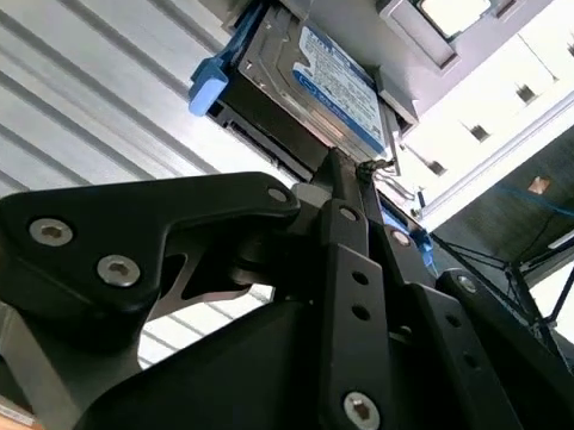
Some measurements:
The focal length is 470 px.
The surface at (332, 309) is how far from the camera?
80 millimetres
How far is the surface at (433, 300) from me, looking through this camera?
93 millimetres
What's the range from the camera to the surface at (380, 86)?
284 millimetres
